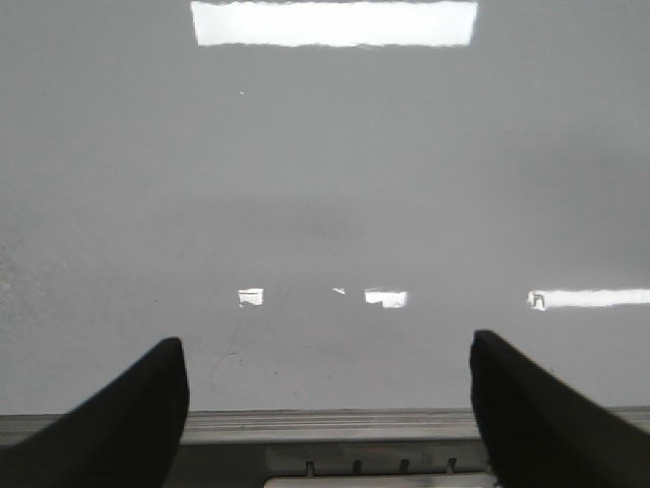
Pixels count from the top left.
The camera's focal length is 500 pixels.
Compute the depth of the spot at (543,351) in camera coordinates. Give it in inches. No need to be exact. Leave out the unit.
13
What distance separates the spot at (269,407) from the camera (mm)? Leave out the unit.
317
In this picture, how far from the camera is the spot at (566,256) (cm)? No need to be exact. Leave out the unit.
33
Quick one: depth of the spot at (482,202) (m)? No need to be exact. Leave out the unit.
0.33
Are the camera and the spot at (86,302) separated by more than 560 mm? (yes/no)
No
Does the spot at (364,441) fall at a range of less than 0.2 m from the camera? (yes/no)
No
